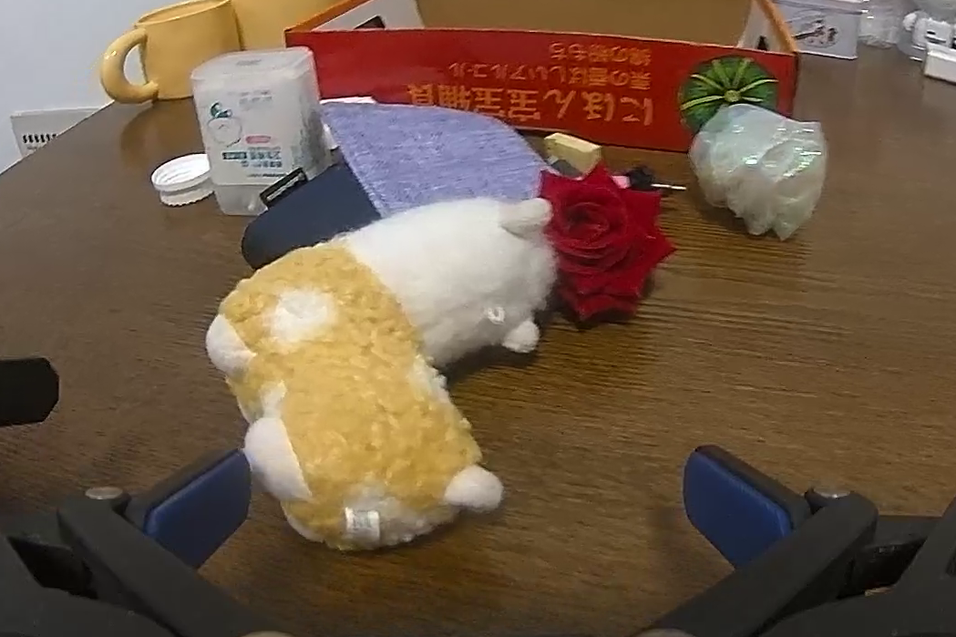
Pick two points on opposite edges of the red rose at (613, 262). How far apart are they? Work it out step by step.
Real span ≈ 5.7 cm
Endpoints: (597, 167), (623, 314)
Span in the image = √((623 - 597)² + (314 - 167)²) = 149 px
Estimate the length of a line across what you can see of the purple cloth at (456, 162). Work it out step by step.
Real span ≈ 9.6 cm
Endpoints: (344, 158), (545, 166)
Span in the image = √((545 - 344)² + (166 - 158)²) = 201 px
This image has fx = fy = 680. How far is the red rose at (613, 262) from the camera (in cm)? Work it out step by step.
Distance from the camera = focal length · real span / span in the image = 680 · 5.7 / 149 = 26.0 cm
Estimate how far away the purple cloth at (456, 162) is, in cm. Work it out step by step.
Distance from the camera = focal length · real span / span in the image = 680 · 9.6 / 201 = 32.5 cm
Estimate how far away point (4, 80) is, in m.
1.110
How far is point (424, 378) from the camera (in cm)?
18.0
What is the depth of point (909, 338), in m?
0.241
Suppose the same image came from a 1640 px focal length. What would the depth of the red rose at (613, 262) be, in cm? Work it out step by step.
Distance from the camera = focal length · real span / span in the image = 1640 · 5.7 / 149 = 62.7 cm
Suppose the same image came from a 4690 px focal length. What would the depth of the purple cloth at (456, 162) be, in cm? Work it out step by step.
Distance from the camera = focal length · real span / span in the image = 4690 · 9.6 / 201 = 224.0 cm
